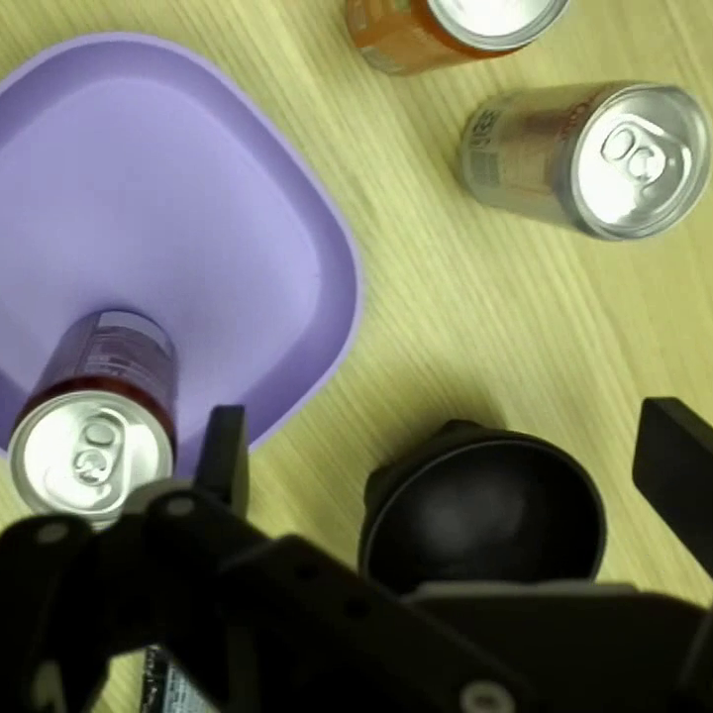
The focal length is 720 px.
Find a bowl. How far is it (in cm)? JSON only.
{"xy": [493, 510], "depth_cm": 38.6}
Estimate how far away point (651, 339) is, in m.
0.39
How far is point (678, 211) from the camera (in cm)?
26.2
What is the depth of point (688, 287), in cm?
38.8
